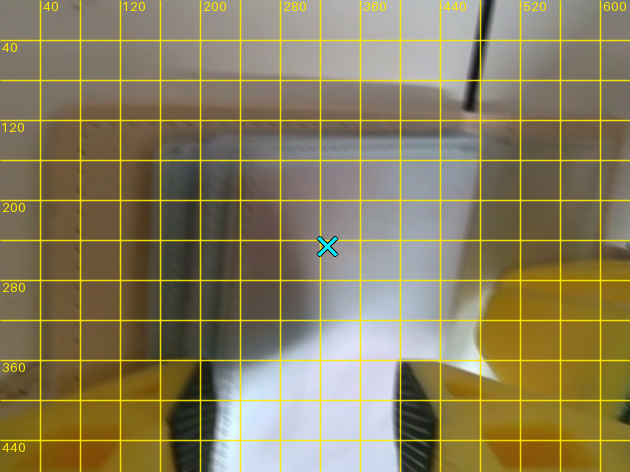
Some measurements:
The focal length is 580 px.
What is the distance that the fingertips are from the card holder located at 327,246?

2.4 centimeters

